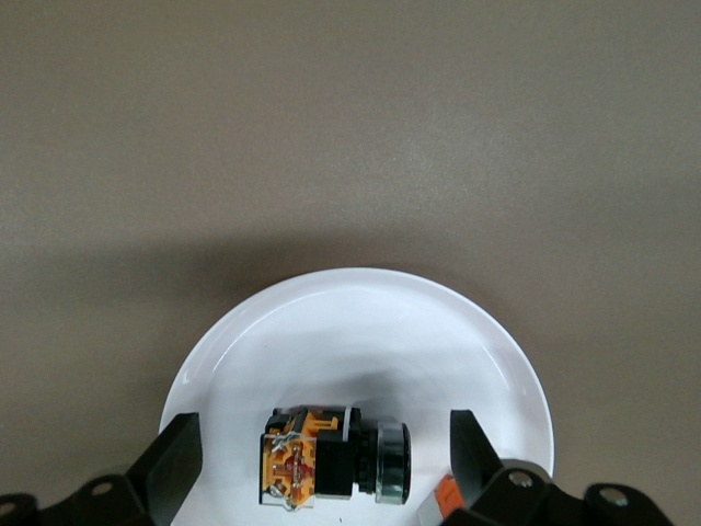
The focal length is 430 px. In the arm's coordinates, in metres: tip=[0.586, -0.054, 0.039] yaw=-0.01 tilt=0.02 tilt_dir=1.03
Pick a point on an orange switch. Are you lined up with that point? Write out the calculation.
Orange switch: at (329, 455)
Where the gripper would land: (328, 377)
Error right in the picture: about 0.001 m
Error up in the picture: about -0.025 m
Picture right, in the arm's axes = (cos(yaw), sin(yaw)) = (cos(-0.01), sin(-0.01)) = (1.000, -0.010)
Picture up, in the arm's axes = (-sin(yaw), cos(yaw)) = (0.010, 1.000)
Move = error right * picture right + error up * picture up = 0.001 * (1.000, -0.010) + (-0.025) * (0.010, 1.000) = (0.001, -0.025) m
Target = tip + move = (0.586, -0.054) + (0.001, -0.025) = (0.587, -0.079) m
Length of the move = sqrt(0.001^2 + (-0.025)^2) = 0.025 m
Lined up (within 0.02 m)? 0.025 >= 0.02, so no
